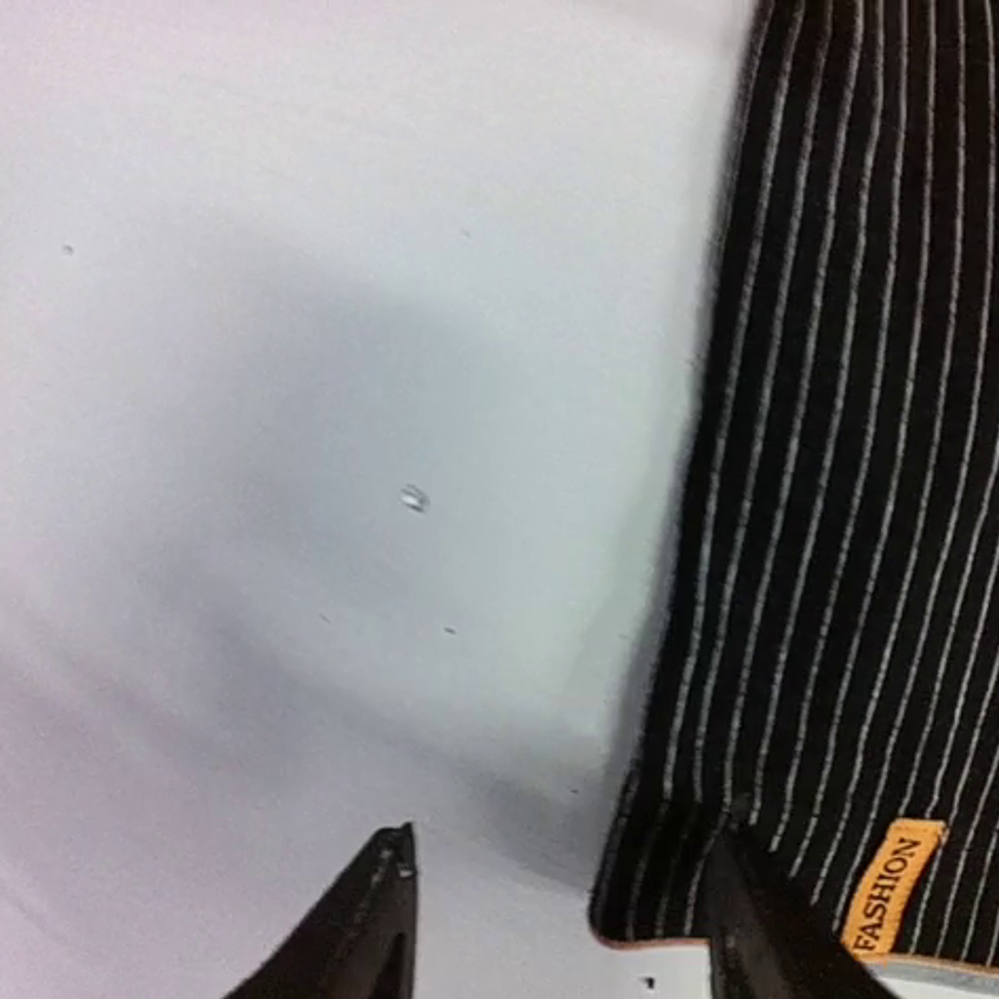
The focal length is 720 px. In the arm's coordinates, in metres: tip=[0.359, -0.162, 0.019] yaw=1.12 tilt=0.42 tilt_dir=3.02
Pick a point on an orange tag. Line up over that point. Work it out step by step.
Orange tag: at (871, 928)
Where the gripper would land: (576, 814)
Gap right in the image ≈ 0.051 m
Gap up in the image ≈ -0.020 m
Image right, in the arm's axes = (cos(yaw), sin(yaw)) = (cos(1.12), sin(1.12)) = (0.436, 0.900)
Image up, in the arm's axes = (-sin(yaw), cos(yaw)) = (-0.900, 0.436)
Move = gap right × image right + gap up × image up = 0.051 × (0.436, 0.900) + (-0.020) × (-0.900, 0.436) = (0.040, 0.037) m
New position = tip + move = (0.359, -0.162) + (0.040, 0.037) = (0.399, -0.125) m
Distance to move = √(0.040² + 0.037²) = 0.054 m
Lined up before the move (within 0.02 m)? 0.054 ≥ 0.02, so no
